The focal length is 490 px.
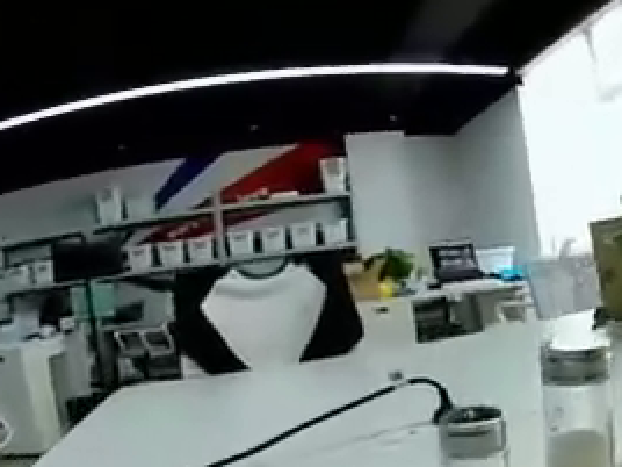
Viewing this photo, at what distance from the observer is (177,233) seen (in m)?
5.134

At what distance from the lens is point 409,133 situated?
17.945 ft

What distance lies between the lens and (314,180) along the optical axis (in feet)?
17.373

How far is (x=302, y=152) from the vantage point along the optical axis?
5341mm

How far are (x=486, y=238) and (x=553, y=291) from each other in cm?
348.4

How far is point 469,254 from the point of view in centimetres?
333.4

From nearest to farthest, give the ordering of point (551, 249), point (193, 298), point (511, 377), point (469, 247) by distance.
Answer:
point (511, 377) → point (193, 298) → point (469, 247) → point (551, 249)

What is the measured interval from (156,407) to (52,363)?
9.662ft

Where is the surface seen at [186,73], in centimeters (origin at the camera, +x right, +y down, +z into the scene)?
(-108.0, -137.2, 393.1)

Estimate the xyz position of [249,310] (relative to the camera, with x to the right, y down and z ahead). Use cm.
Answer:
(-15.6, 18.8, 120.7)

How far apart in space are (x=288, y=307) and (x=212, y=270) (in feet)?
0.732

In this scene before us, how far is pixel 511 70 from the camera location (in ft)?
13.174

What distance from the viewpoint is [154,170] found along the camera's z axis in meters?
5.203

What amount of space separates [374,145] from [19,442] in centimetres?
447.4

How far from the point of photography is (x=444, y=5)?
3200mm

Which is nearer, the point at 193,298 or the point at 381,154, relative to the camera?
the point at 193,298

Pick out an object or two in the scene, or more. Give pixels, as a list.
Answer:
- black cable (247, 454)

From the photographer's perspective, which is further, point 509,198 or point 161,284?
point 161,284
